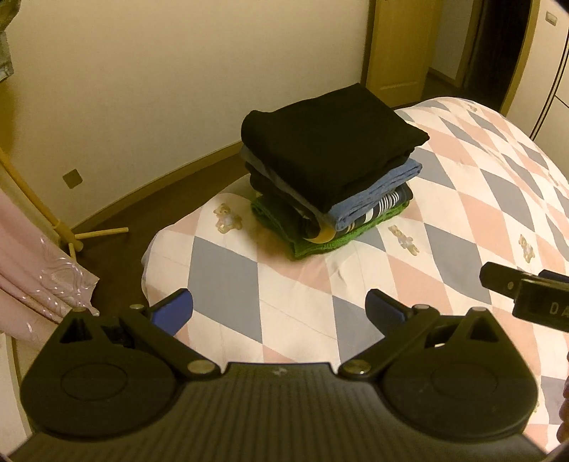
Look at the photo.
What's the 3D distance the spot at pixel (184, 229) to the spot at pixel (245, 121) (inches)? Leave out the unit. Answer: 10.4
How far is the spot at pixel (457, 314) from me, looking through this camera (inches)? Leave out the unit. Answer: 15.3
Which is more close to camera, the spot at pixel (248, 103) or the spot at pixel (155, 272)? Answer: spot at pixel (155, 272)
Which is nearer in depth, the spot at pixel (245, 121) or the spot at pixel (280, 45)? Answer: spot at pixel (245, 121)
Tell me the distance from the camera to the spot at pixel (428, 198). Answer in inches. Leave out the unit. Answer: 21.5
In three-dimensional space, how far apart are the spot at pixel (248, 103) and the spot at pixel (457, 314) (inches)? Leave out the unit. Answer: 57.3
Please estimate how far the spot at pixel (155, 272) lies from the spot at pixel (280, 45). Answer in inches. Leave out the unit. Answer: 53.3
